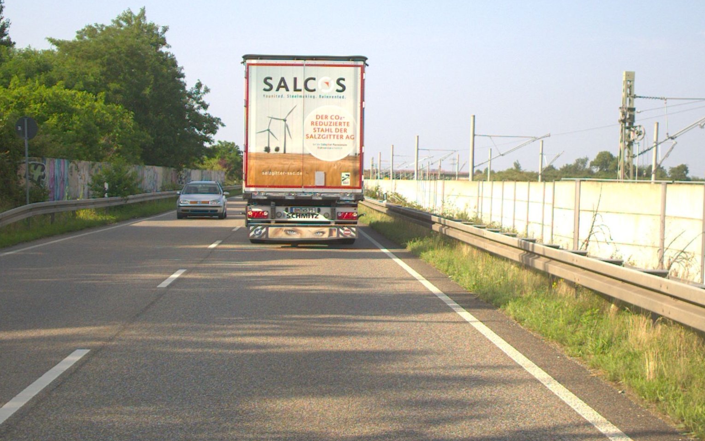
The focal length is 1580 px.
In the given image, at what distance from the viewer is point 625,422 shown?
32.9 feet

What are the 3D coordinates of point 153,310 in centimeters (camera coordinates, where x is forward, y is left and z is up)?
(1783, 225, -100)

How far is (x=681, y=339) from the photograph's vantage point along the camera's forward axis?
13.1 metres

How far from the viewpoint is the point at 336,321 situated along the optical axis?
1664 centimetres

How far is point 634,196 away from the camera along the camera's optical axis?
5243 centimetres

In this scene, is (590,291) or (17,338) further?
(590,291)

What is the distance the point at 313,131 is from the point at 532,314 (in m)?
16.2

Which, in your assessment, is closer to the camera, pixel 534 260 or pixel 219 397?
pixel 219 397

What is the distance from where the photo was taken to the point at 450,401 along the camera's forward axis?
36.1ft

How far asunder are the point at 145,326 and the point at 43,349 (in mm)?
2260

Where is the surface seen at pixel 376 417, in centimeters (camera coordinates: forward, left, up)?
(1009, -15, -124)

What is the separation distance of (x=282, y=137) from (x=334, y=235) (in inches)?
88.5

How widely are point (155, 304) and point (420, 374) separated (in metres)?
6.70

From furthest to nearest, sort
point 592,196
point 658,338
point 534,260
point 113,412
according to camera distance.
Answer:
1. point 592,196
2. point 534,260
3. point 658,338
4. point 113,412

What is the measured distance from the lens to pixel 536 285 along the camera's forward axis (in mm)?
20045

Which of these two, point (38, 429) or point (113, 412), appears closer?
point (38, 429)

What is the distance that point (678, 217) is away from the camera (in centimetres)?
5012

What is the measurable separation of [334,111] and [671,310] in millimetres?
19985

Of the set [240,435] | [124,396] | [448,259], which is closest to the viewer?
[240,435]

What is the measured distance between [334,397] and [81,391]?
1.76 metres

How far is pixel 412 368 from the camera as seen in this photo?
42.1 ft

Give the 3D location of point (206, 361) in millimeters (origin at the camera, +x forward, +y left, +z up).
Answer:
(13128, 1212, -1158)

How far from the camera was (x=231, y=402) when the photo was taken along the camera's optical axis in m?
10.7
